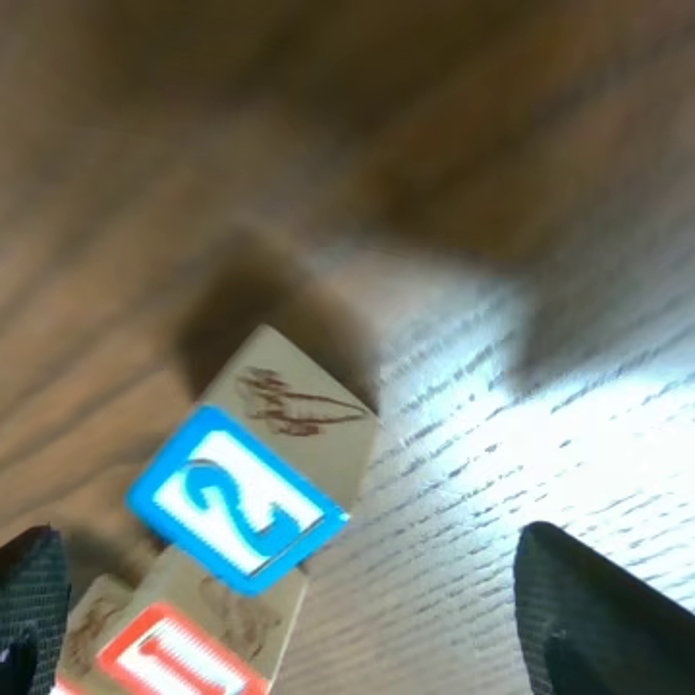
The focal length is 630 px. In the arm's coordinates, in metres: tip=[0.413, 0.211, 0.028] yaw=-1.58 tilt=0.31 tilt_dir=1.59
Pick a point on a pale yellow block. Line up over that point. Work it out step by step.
Pale yellow block: pixel (273, 389)
Going straight down, the gripper lands at: (297, 537)
Gap right in the picture ≈ -0.009 m
Gap up in the picture ≈ 0.018 m
Picture right, in the arm's axes = (cos(yaw), sin(yaw)) = (cos(-1.58), sin(-1.58)) = (-0.009, -1.000)
Picture up, in the arm's axes = (-sin(yaw), cos(yaw)) = (1.000, -0.009)
Move = gap right * picture right + gap up * picture up = -0.009 * (-0.009, -1.000) + 0.018 * (1.000, -0.009) = (0.018, 0.009) m
Target = tip + move = (0.413, 0.211) + (0.018, 0.009) = (0.431, 0.220) m
Length of the move = sqrt(0.018^2 + 0.009^2) = 0.02012 m
Lined up before the move (within 0.02 m)? 0.02012 >= 0.02, so no
